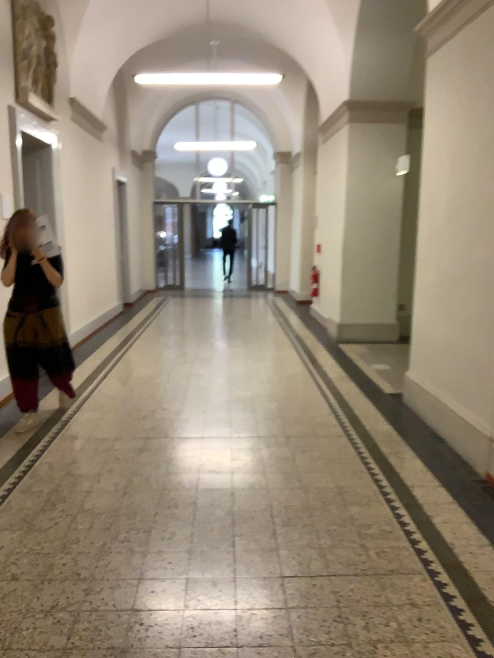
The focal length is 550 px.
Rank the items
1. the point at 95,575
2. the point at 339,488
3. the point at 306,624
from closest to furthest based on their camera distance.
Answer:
the point at 306,624
the point at 95,575
the point at 339,488

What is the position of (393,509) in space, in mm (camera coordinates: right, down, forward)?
(762, 952, 2902)

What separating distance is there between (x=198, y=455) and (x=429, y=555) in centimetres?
158

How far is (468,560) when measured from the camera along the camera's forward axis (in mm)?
2455

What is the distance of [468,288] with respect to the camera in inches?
139

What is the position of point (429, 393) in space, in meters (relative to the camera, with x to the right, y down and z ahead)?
(1.37, 0.50, 4.19)

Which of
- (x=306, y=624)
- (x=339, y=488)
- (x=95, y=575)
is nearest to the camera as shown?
(x=306, y=624)

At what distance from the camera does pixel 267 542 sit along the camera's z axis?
2.58 meters

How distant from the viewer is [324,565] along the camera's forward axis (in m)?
2.41

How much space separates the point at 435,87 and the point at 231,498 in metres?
3.26

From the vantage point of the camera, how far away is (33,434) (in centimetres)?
388

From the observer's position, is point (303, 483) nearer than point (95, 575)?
No

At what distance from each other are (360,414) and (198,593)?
2.40m

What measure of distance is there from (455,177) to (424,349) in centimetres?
134

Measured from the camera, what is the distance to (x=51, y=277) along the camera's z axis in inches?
162

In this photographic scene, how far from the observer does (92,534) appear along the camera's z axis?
8.64 feet

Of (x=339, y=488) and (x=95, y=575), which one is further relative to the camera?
(x=339, y=488)

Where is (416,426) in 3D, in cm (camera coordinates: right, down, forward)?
(124, 73, 407)

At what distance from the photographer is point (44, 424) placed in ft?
13.4

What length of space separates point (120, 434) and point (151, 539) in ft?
4.68

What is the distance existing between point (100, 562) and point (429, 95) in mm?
3827

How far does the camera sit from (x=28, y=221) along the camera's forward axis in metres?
3.95
